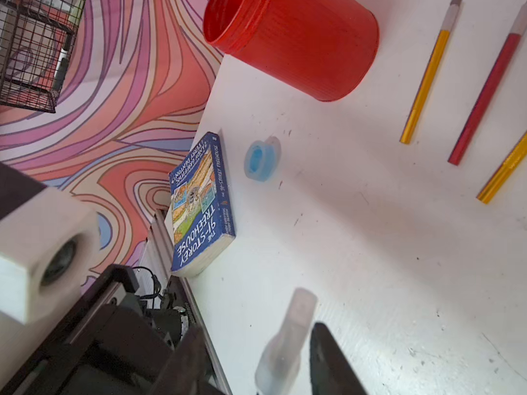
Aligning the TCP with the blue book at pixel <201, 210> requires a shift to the left.
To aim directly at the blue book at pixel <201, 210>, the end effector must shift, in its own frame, down.
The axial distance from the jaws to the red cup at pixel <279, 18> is 23.7 cm.
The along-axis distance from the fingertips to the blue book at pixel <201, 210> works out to 37.1 cm.
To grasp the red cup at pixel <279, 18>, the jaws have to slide right.
